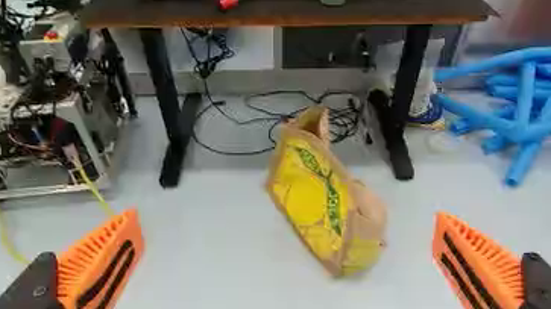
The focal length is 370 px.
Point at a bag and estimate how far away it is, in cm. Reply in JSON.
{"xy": [337, 217], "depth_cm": 101.8}
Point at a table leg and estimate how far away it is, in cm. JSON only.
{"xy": [401, 103], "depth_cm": 136.5}
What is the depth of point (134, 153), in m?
1.477
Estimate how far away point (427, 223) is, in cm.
123.1
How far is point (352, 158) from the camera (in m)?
1.469
